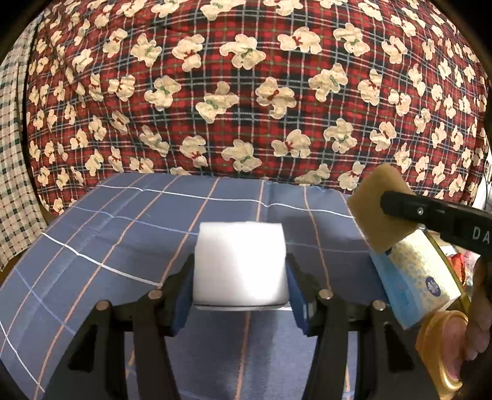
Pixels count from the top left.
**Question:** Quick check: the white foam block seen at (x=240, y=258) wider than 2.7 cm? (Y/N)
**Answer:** Y

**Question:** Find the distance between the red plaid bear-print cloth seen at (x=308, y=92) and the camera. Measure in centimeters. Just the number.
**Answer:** 26.6

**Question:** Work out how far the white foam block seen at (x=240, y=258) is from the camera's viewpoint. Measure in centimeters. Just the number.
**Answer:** 10.6

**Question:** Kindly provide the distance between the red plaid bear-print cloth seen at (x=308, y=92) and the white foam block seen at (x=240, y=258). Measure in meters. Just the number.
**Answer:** 0.307

